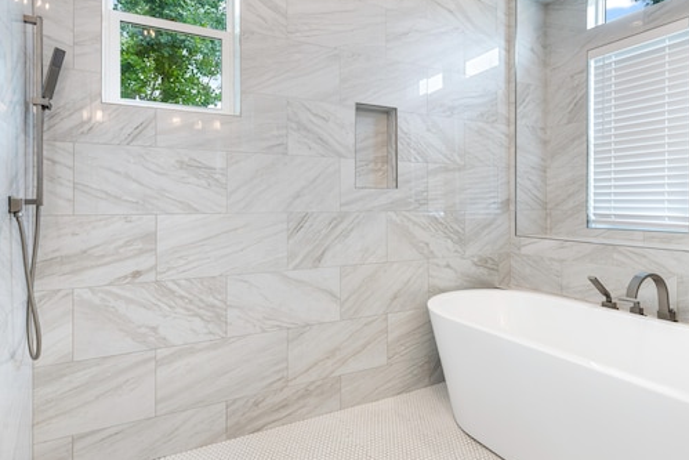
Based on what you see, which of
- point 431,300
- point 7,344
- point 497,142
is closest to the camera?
point 7,344

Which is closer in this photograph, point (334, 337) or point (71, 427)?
point (71, 427)

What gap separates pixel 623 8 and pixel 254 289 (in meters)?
3.10

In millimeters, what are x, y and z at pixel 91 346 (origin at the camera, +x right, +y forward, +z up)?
(-1099, 1915, -502)

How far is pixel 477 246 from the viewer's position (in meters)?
2.96

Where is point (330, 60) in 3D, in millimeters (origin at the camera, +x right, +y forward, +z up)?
(-75, 2367, 962)

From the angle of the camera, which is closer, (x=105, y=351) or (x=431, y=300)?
(x=105, y=351)

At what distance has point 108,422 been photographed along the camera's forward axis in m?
1.97

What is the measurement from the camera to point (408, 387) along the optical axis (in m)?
2.76

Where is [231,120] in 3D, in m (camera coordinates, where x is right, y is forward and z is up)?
(-0.57, 2.13, 0.55)

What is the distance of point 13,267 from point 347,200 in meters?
1.54

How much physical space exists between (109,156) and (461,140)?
82.5 inches

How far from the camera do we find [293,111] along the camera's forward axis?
7.48 feet

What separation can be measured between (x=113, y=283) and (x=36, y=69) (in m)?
0.92

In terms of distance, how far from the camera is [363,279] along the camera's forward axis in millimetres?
2548

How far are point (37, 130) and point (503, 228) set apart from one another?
2.77 m

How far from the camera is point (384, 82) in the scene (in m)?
2.54

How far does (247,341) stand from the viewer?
88.0 inches

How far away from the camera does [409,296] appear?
271 cm

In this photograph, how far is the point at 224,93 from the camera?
223 cm

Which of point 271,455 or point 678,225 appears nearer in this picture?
point 271,455

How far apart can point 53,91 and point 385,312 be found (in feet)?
6.53

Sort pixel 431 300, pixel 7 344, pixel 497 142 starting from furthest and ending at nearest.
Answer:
pixel 497 142 → pixel 431 300 → pixel 7 344
